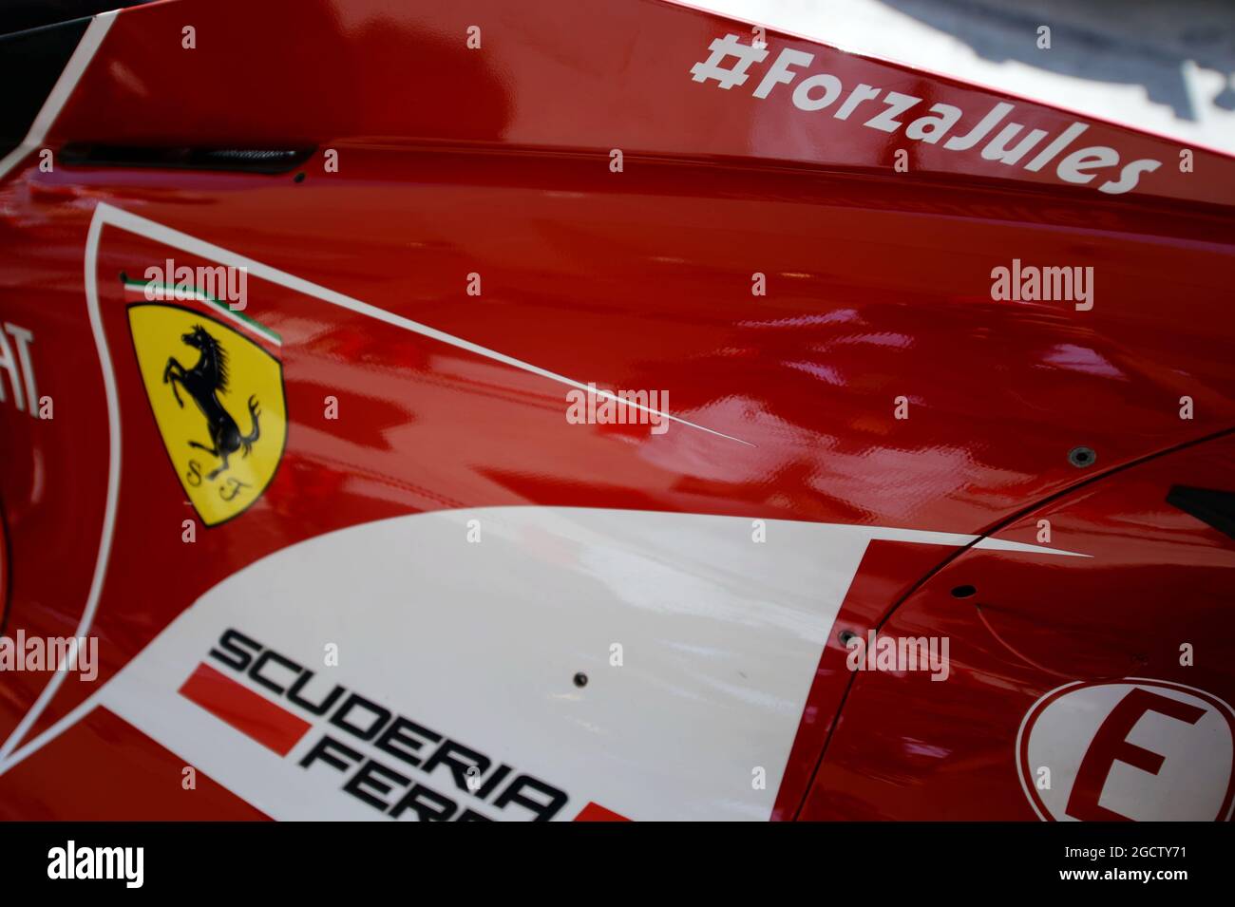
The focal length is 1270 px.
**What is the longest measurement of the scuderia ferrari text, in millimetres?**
179 millimetres

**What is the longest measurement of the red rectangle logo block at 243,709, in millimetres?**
63 millimetres

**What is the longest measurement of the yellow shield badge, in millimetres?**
103 millimetres

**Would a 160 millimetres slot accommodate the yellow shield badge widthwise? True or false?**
true

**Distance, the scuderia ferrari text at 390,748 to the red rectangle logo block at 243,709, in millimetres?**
85 millimetres

